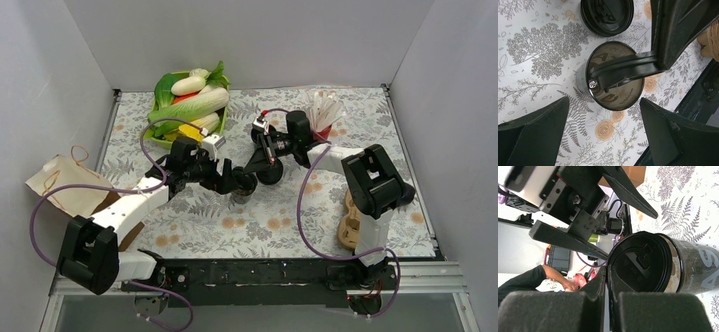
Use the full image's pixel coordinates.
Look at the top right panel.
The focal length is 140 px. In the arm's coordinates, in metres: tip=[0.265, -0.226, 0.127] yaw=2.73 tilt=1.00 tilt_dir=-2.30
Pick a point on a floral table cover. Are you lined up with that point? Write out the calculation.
Floral table cover: pixel (536, 51)
Going straight down, the gripper lands at: (579, 96)
Offset right in the picture ≈ -0.072 m
Offset up in the picture ≈ 0.073 m
Picture right, in the arm's axes = (cos(yaw), sin(yaw)) = (cos(2.73), sin(2.73)) = (-0.916, 0.400)
Picture up, in the arm's axes = (-sin(yaw), cos(yaw)) = (-0.400, -0.916)
Move = offset right · picture right + offset up · picture up = -0.072 · (-0.916, 0.400) + 0.073 · (-0.400, -0.916) = (0.037, -0.096) m
Target = tip + move = (0.265, -0.226) + (0.037, -0.096) = (0.302, -0.322) m
Distance to move = √(0.037² + (-0.096)²) = 0.103 m
Lined up (within 0.02 m)? 0.103 ≥ 0.02, so no
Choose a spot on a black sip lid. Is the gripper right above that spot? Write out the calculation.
Black sip lid: pixel (607, 15)
Going straight down, the gripper lands at: (579, 96)
Offset right in the picture ≈ 0.036 m
Offset up in the picture ≈ 0.140 m
Picture right, in the arm's axes = (cos(yaw), sin(yaw)) = (cos(2.73), sin(2.73)) = (-0.916, 0.400)
Picture up, in the arm's axes = (-sin(yaw), cos(yaw)) = (-0.400, -0.916)
Move = offset right · picture right + offset up · picture up = 0.036 · (-0.916, 0.400) + 0.140 · (-0.400, -0.916) = (-0.089, -0.114) m
Target = tip + move = (0.265, -0.226) + (-0.089, -0.114) = (0.176, -0.340) m
Distance to move = √((-0.089)² + (-0.114)²) = 0.145 m
Lined up (within 0.02 m)? 0.145 ≥ 0.02, so no
